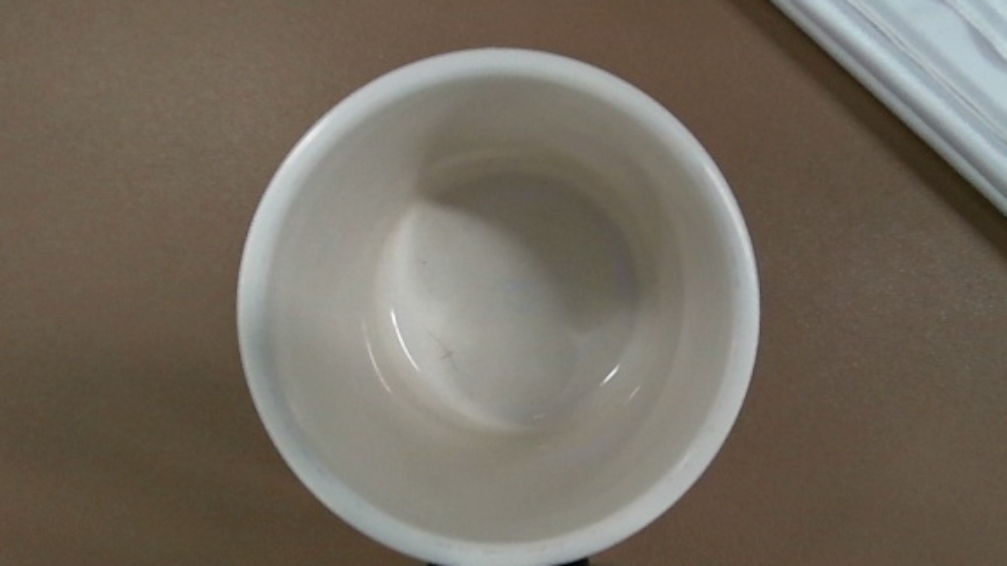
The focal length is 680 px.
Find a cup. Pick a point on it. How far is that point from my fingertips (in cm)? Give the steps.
Where the fingertips would meet: pixel (517, 533), depth ≈ 16.4 cm
Cup: pixel (497, 302), depth ≈ 20.0 cm
Ahead = object depth − fingertip depth = 20.0 − 16.4 = 3.6 cm
Right of the fingertips ≈ -0.8 cm
Down from the fingertips ≈ -5.6 cm
Distance = √(ahead² + right² + down²) = √(3.6² + (-0.8)² + (-5.6)²) = 6.7 cm
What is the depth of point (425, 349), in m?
0.198
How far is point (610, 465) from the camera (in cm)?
15.3
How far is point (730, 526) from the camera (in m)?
0.205
